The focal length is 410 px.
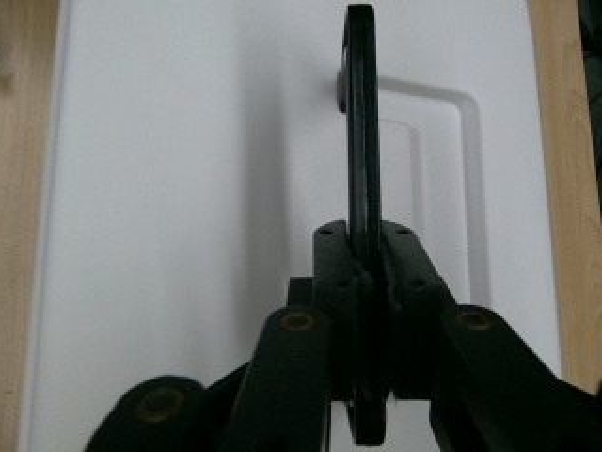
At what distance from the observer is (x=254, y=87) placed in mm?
187

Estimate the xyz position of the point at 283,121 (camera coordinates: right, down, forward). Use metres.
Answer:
(-0.008, -0.048, 0.188)

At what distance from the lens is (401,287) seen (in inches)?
3.04

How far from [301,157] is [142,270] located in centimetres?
8.2

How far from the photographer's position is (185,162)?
0.572ft

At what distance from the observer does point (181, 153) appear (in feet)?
0.573

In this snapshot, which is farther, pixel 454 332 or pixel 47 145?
pixel 47 145

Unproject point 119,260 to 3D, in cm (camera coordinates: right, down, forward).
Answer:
(-6.8, 1.3, 15.8)

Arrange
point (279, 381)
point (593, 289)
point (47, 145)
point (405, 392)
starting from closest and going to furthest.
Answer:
1. point (279, 381)
2. point (405, 392)
3. point (47, 145)
4. point (593, 289)

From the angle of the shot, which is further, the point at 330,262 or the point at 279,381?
the point at 330,262

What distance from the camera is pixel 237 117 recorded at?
18.3 cm

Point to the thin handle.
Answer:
[362, 113]

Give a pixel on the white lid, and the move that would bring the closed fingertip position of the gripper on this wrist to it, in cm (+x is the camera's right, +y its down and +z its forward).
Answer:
(192, 189), offset (-6.1, -2.2, 6.2)

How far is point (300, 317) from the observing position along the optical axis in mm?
72

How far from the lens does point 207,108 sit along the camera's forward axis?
181 mm

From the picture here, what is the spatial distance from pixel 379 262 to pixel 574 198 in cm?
35.9

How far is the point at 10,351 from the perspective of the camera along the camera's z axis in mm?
238

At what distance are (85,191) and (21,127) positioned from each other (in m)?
0.131

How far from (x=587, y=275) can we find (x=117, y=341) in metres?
0.391
